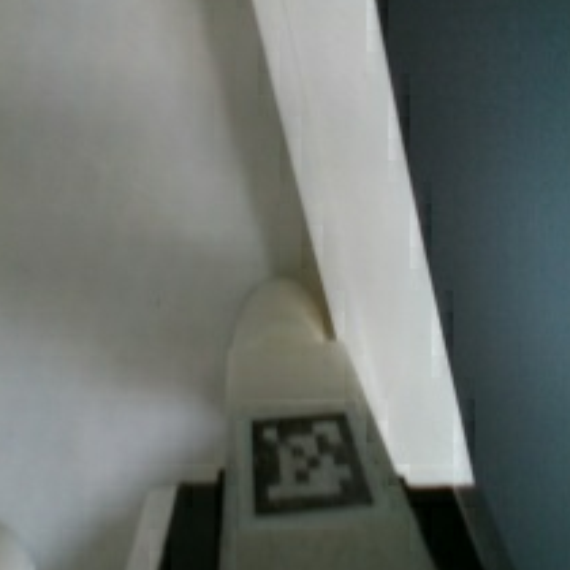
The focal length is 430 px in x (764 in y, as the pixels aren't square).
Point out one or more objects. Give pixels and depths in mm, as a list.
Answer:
- leg [362, 196]: 112 mm

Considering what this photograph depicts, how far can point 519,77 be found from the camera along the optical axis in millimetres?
138

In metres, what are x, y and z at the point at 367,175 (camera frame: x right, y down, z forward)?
(0.021, -0.016, 0.111)

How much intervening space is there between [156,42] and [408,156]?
0.081 metres

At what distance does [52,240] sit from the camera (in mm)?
137

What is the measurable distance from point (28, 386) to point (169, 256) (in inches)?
2.15

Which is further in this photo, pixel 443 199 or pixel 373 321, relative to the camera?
pixel 443 199

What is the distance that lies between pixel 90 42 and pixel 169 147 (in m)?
0.028

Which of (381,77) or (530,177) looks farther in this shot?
(530,177)

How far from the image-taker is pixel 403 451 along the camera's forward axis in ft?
0.409

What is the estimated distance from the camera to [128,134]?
0.435ft

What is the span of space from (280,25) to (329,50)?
0.012 metres

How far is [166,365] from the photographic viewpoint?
145 millimetres

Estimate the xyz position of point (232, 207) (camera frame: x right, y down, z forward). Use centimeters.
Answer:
(-1.7, -1.4, 13.8)

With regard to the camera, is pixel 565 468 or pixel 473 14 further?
pixel 565 468

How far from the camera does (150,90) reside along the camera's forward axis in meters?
0.131

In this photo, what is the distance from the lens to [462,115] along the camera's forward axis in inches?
5.45

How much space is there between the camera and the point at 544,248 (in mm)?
147
